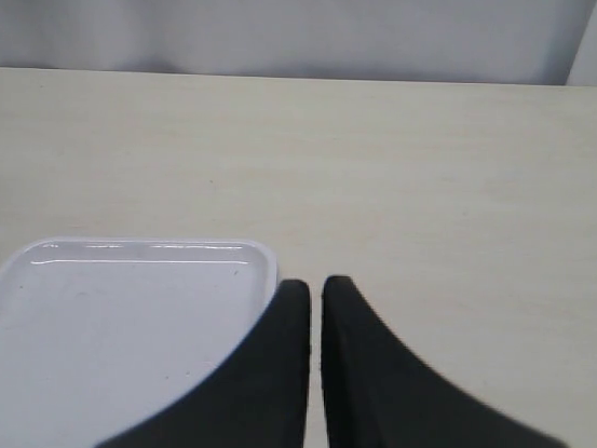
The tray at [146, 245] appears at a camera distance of 41.4 cm.
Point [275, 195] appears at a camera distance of 48.2 cm.
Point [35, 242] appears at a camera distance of 41.3 cm.
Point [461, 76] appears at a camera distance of 71.4 cm.
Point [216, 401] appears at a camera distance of 6.9 cm.
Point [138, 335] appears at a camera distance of 36.0 cm.
